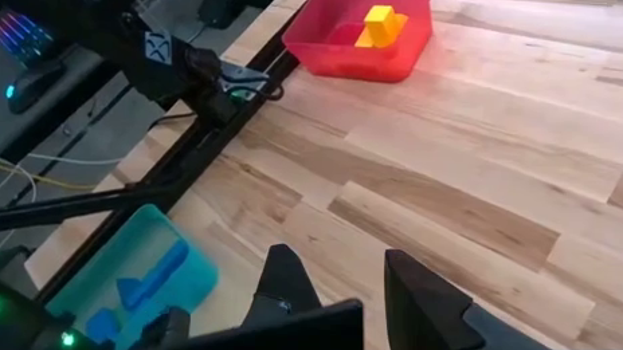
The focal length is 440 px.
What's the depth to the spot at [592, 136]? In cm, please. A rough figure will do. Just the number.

41

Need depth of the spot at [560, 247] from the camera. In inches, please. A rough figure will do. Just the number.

14

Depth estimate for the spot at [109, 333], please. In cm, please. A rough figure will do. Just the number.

52

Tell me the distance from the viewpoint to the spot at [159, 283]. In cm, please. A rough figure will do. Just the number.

52

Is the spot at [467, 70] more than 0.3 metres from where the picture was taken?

Yes

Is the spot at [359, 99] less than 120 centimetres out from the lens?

Yes

